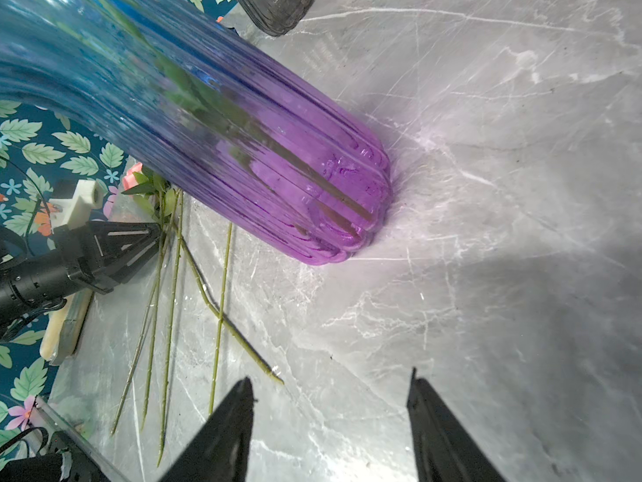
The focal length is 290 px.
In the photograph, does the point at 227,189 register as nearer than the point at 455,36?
Yes

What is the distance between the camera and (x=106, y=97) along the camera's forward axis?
0.130 m

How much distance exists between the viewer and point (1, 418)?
60.6 centimetres

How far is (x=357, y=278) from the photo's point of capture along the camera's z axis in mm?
216

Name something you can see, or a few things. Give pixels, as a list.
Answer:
- ribbed glass vase (252, 154)

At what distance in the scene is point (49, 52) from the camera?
123 millimetres

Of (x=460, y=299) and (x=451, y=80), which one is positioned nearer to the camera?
(x=460, y=299)

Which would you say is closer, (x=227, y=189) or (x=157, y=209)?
(x=227, y=189)

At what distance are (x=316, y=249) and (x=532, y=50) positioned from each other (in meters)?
0.180

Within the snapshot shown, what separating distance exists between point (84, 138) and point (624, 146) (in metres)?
0.970

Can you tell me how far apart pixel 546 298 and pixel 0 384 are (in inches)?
35.38

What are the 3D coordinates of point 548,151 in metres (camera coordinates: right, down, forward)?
(0.126, -0.047, 0.157)

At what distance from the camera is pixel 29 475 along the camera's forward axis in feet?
1.271

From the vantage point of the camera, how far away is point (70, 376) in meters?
0.552

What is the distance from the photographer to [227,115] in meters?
0.139

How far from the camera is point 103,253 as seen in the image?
1.174 ft

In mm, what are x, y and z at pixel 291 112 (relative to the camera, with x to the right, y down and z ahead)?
(-15, -62, 148)

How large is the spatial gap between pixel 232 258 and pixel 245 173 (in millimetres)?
190
